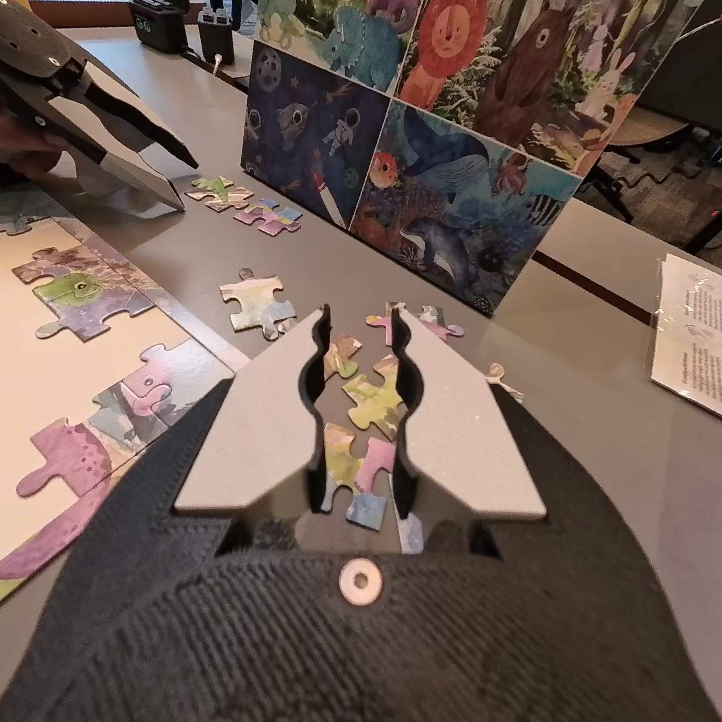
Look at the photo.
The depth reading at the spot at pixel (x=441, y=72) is 23.0 centimetres.
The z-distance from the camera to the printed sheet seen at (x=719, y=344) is 30.1 centimetres.
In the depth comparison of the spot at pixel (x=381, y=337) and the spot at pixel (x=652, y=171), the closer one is the spot at pixel (x=381, y=337).
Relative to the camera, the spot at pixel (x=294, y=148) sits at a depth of 31.7 centimetres.
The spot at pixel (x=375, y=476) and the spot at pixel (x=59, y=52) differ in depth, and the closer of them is the spot at pixel (x=375, y=476).
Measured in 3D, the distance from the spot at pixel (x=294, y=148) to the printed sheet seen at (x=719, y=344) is 42.0 centimetres.
